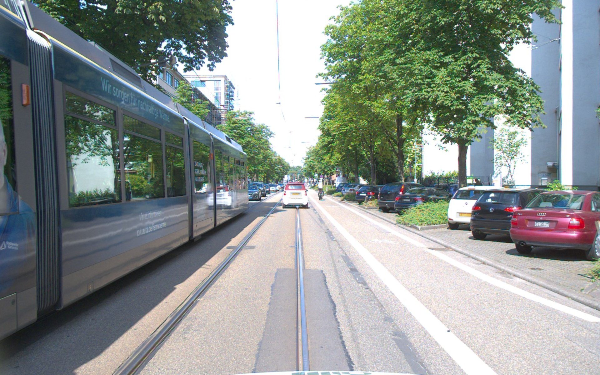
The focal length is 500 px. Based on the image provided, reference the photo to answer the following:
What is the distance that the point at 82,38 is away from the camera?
6.38 metres

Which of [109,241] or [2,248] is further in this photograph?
[109,241]

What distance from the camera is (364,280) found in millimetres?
8252

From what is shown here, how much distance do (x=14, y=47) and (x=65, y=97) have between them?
975mm

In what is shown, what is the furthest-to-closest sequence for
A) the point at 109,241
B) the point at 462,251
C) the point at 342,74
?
the point at 342,74
the point at 462,251
the point at 109,241

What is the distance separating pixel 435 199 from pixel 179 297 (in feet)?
52.2

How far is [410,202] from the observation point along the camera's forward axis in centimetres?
2351

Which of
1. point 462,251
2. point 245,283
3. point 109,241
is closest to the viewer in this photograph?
point 109,241

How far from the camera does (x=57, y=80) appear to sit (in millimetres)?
5248

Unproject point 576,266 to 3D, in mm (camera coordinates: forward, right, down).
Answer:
(9651, 5192, 1495)

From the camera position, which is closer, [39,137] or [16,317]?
[16,317]

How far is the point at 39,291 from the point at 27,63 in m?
1.99

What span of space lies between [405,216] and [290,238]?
7.14 meters

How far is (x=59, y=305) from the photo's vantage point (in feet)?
17.2

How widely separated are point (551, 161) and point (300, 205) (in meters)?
16.5

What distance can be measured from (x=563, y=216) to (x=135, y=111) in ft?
27.9

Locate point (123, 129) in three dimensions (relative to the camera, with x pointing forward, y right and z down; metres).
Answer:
(7.04, -2.53, -0.73)

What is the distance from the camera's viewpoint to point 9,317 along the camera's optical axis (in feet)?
13.6

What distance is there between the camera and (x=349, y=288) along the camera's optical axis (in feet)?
24.7

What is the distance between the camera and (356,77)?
33.6 m

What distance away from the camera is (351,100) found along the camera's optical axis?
1538 inches

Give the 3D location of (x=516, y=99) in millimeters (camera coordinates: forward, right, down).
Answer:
(19037, 7977, -3064)
